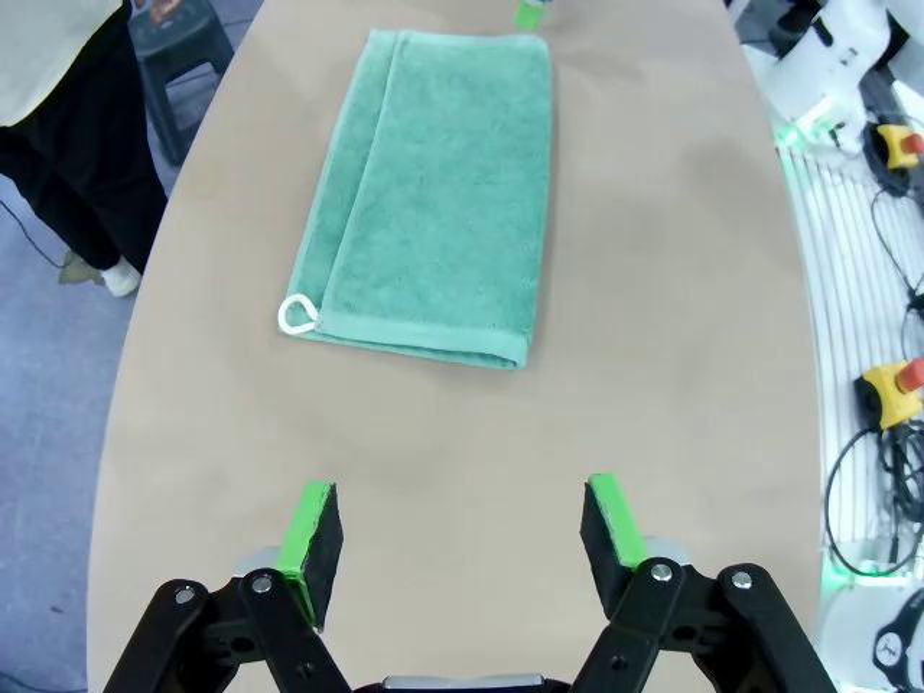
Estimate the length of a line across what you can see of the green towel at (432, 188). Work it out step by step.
True size ≈ 19.0 cm
Endpoints: (322, 171), (545, 207)
Size in the image = √((545 - 322)² + (207 - 171)²) = 226 px
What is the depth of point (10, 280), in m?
1.24
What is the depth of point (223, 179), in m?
0.41
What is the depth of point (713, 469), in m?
0.38
